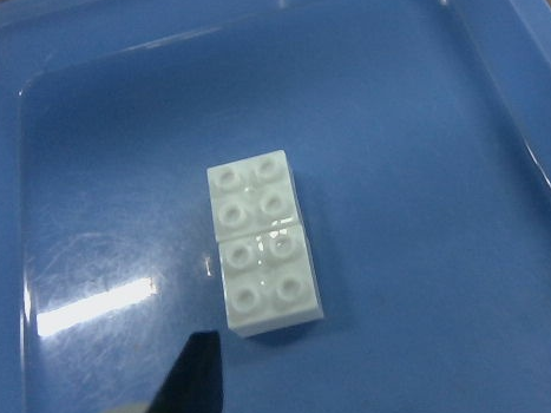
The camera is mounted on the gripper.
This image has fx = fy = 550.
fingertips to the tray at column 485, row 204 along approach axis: 7 cm
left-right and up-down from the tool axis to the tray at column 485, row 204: right by 5 cm and up by 3 cm
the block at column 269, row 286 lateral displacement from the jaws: left by 4 cm
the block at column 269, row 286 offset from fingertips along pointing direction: 4 cm
